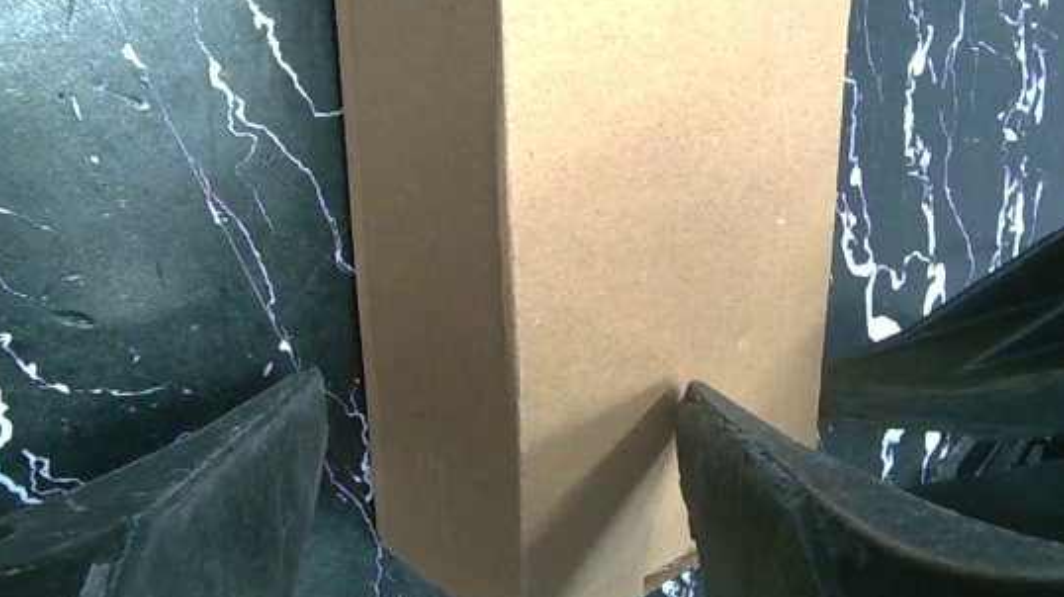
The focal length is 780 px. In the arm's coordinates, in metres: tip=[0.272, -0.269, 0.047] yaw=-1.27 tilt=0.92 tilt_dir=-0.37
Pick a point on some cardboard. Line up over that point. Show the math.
Cardboard: at (596, 8)
Spot straight below the gripper: (496, 398)
Offset right in the picture ≈ 0.001 m
Offset up in the picture ≈ 0.068 m
Picture right, in the arm's axes = (cos(yaw), sin(yaw)) = (cos(-1.27), sin(-1.27)) = (0.296, -0.955)
Picture up, in the arm's axes = (-sin(yaw), cos(yaw)) = (0.955, 0.296)
Move = offset right × picture right + offset up × picture up = 0.001 × (0.296, -0.955) + 0.068 × (0.955, 0.296) = (0.065, 0.019) m
Target = tip + move = (0.272, -0.269) + (0.065, 0.019) = (0.337, -0.250) m
Length of the move = √(0.065² + 0.019²) = 0.068 m
Lined up before the move (within 0.02 m)? 0.068 ≥ 0.02, so no
